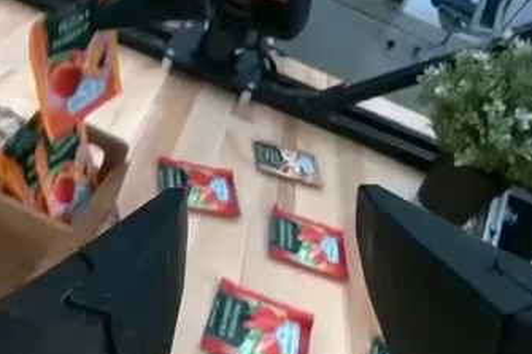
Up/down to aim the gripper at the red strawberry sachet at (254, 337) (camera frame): down
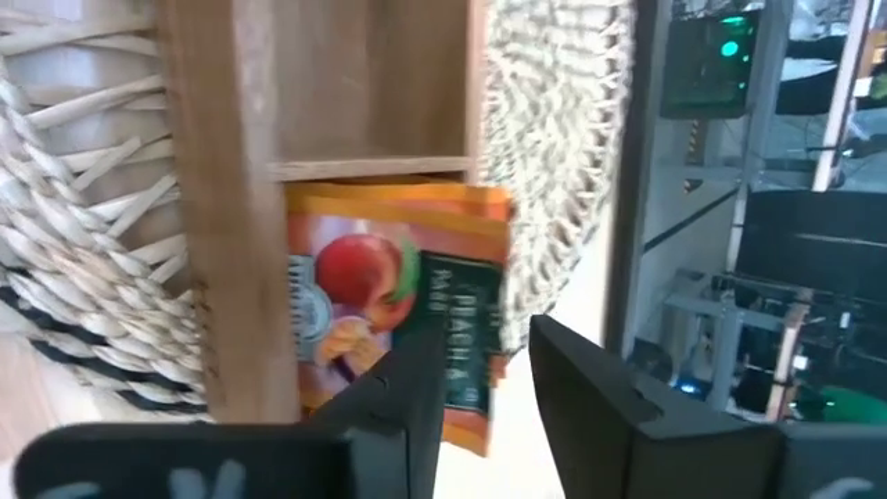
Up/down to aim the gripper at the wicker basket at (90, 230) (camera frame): up
